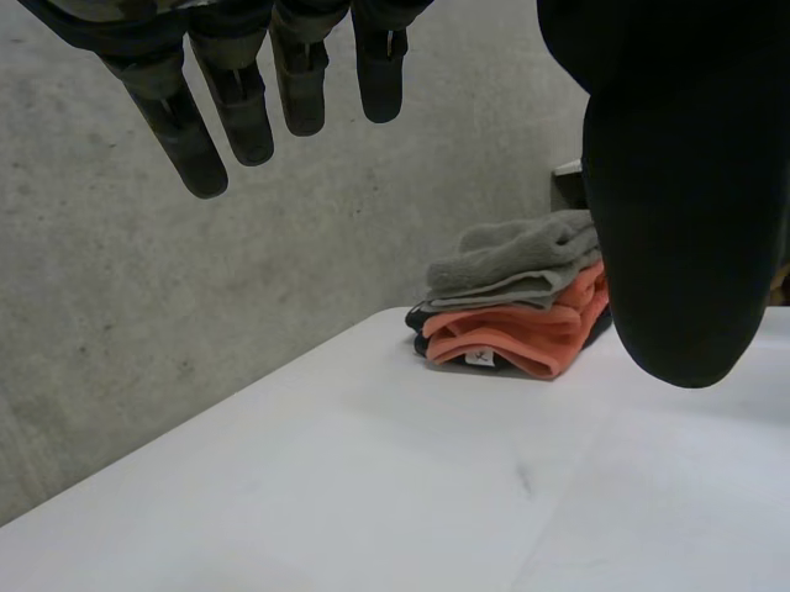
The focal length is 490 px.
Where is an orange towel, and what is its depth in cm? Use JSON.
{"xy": [536, 339], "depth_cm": 57.0}
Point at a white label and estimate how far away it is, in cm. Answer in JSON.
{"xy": [484, 357], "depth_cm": 59.9}
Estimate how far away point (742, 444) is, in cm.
38.9
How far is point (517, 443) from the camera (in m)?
0.46
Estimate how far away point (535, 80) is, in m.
1.60
